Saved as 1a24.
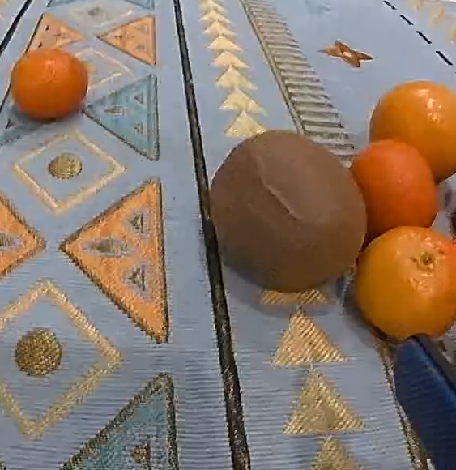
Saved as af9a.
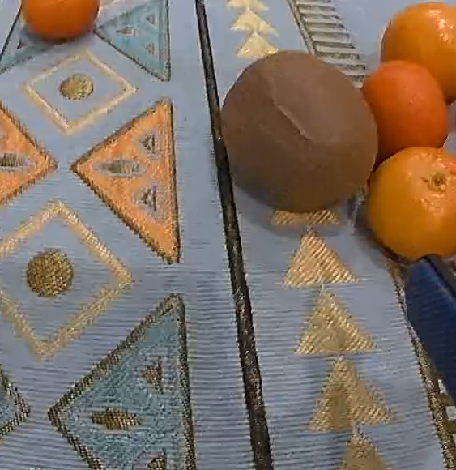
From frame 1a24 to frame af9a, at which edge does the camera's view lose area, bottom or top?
Top
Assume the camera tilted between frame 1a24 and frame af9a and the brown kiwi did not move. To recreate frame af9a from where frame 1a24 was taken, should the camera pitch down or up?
Down
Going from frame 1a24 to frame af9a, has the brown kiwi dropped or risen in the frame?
Risen
